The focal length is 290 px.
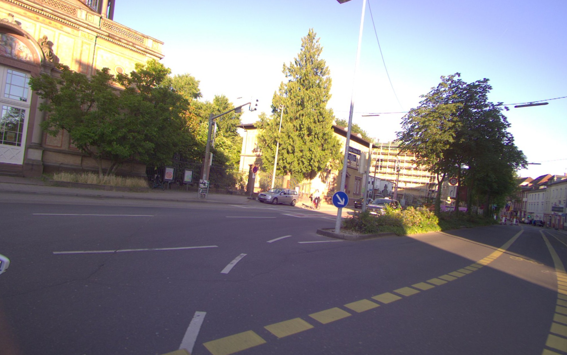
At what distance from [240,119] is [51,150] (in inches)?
1879

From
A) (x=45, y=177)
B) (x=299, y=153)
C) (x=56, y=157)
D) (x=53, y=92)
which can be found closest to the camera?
(x=53, y=92)

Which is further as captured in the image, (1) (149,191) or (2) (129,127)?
(1) (149,191)

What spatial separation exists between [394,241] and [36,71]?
21.5 metres

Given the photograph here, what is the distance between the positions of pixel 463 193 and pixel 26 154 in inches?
1313

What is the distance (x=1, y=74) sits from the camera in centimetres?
1687

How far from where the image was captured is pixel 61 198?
41.1 ft

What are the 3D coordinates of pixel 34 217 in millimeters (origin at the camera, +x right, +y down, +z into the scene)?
(-6064, 949, 7214)

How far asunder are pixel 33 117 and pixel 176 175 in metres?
10.9

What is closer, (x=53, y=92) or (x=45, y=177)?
(x=53, y=92)

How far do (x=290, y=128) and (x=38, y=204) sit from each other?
2503 cm

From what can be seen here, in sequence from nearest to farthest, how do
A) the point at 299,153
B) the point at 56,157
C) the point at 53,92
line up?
the point at 53,92 < the point at 56,157 < the point at 299,153

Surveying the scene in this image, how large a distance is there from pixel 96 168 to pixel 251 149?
28.2 meters

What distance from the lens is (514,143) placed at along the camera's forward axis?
1809 cm

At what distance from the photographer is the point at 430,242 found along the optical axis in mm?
12373

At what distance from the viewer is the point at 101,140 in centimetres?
1624

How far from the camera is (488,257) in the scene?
34.6 feet

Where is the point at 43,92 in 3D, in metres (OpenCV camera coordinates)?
(-12.12, -4.10, 15.05)

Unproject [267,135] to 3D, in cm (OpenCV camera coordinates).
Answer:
(-183, -460, 3394)

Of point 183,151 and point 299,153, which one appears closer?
point 183,151

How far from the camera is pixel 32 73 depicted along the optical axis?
57.6ft

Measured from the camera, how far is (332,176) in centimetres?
4228

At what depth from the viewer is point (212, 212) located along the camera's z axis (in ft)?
45.0
